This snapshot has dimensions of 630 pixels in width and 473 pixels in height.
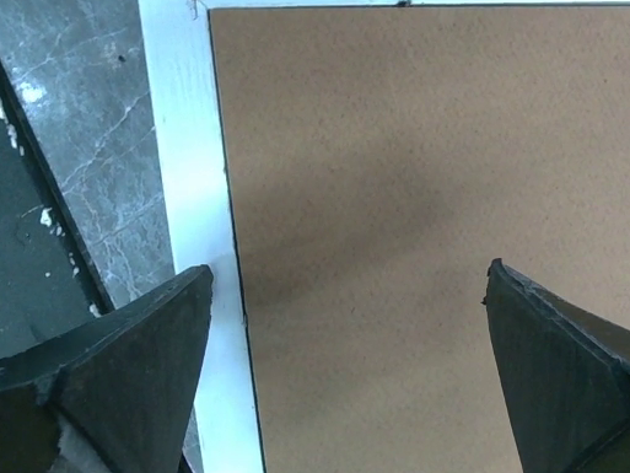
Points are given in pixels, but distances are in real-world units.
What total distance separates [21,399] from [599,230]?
0.19m

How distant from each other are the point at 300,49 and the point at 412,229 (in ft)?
0.22

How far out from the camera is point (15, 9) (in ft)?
0.52

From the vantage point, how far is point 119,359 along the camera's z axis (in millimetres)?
93

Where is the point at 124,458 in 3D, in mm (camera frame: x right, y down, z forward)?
(-33, 38, 96)

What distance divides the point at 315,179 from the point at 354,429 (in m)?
0.09

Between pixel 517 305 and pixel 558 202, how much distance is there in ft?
0.29

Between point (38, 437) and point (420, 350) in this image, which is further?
point (420, 350)

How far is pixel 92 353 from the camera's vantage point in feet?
0.29

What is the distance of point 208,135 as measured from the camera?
0.509 feet

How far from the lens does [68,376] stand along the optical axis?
0.256 ft

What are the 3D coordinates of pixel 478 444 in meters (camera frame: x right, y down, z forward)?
(0.060, 0.076, 0.193)

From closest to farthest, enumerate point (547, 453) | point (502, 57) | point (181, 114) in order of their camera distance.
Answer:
1. point (547, 453)
2. point (181, 114)
3. point (502, 57)

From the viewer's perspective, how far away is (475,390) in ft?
0.62

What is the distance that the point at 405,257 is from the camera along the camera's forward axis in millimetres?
175

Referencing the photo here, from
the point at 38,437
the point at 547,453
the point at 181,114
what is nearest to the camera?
the point at 38,437

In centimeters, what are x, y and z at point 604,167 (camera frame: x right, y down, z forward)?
(10.9, -2.6, 19.1)

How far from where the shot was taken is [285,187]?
6.38 inches

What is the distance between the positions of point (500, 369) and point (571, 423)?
43 millimetres

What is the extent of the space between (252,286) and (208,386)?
0.109 feet

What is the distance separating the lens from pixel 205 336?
0.15 metres
